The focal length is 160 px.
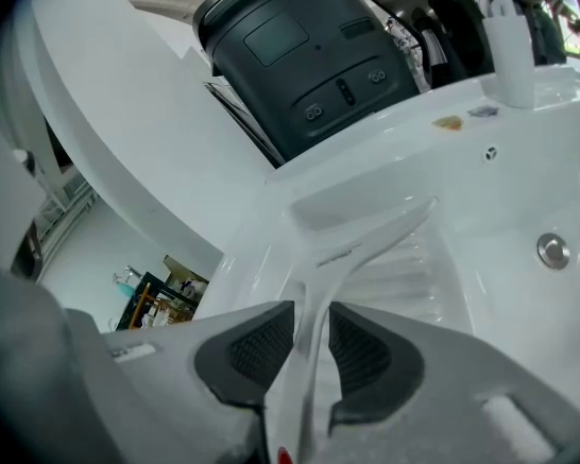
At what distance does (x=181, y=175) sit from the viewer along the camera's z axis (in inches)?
7.69

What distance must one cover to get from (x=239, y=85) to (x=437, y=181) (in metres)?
0.58

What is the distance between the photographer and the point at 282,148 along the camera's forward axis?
513 millimetres

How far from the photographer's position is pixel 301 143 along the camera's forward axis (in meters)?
0.48

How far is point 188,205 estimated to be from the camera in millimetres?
198

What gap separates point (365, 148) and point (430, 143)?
0.08 m

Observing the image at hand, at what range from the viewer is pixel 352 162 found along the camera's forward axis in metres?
0.19

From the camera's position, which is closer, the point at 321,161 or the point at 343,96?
the point at 321,161

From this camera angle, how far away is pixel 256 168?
0.32 meters

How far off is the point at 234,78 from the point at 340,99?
1.111 feet

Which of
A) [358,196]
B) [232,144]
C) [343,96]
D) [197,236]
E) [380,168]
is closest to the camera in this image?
[380,168]

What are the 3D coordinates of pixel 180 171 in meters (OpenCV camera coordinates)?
(-0.154, -0.080, 0.195)

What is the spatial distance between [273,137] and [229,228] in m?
0.41

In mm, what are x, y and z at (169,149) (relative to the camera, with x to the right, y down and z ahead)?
(-172, -111, 185)

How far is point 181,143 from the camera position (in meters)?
0.20

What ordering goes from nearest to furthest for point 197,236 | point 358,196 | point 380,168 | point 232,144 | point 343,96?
point 380,168 → point 358,196 → point 197,236 → point 232,144 → point 343,96

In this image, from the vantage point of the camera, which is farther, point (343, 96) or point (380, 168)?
point (343, 96)

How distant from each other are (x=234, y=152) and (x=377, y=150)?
24.6 centimetres

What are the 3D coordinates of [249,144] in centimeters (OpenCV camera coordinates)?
(-9.1, -18.3, 31.2)

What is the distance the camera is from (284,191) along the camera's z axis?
25.4 cm

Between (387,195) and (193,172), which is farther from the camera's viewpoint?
(193,172)

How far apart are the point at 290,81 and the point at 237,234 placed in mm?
444

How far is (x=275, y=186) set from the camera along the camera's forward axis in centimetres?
28.4
